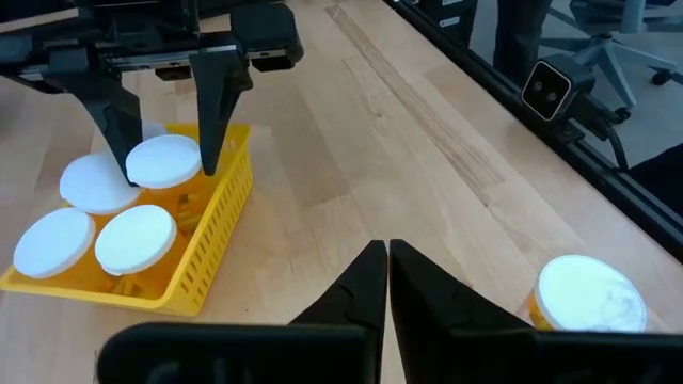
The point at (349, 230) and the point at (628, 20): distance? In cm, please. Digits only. 165.3
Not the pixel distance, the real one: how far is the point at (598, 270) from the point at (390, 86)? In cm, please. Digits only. 28.3
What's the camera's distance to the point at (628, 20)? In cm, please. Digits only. 131.0
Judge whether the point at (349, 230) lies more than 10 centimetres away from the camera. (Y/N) Y.
